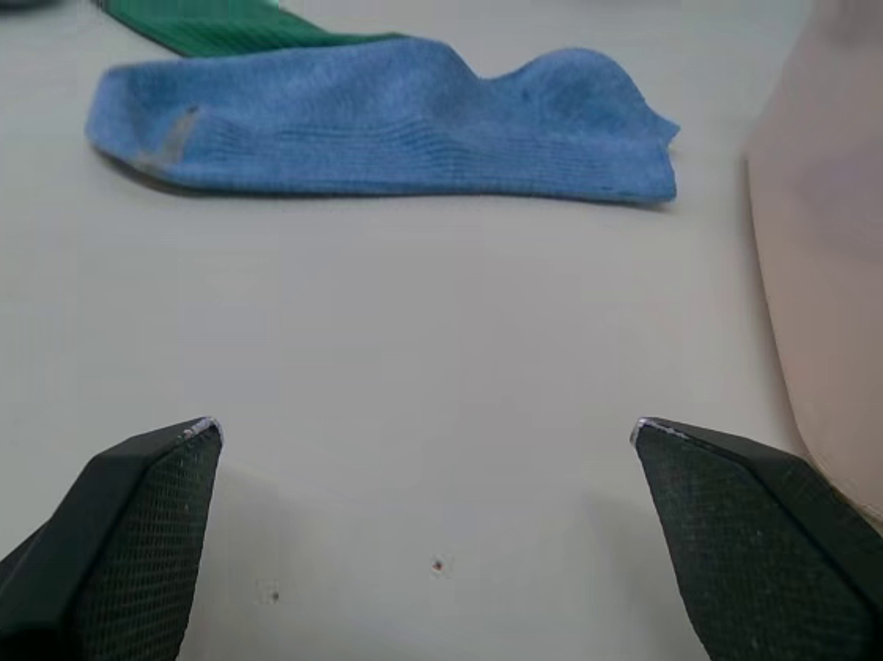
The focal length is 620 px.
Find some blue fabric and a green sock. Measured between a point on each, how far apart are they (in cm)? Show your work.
Blue fabric: pixel (391, 117), depth ~ 22.3 cm
Green sock: pixel (192, 27), depth ~ 25.9 cm
Offset across the image ~ 9.9 cm
Depth offset = 25.9 - 22.3 = 3.6 cm
Straight-line distance = sqrt(offset across the image**2 + depth offset**2) = sqrt(9.9**2 + 3.6**2) = 10.5 cm
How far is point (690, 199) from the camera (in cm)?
22.8
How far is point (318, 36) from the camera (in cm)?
25.5
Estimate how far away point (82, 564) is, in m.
0.060
